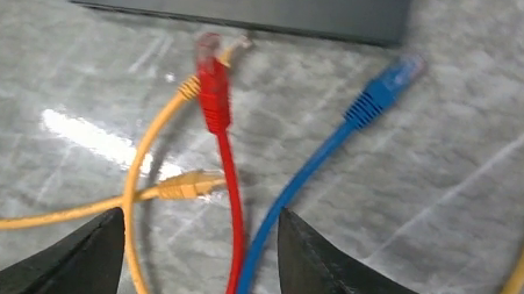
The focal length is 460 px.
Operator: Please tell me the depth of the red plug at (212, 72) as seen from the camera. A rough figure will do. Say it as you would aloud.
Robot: Eighteen centimetres
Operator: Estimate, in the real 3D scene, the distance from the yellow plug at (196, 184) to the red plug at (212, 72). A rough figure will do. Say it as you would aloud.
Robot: Seven centimetres
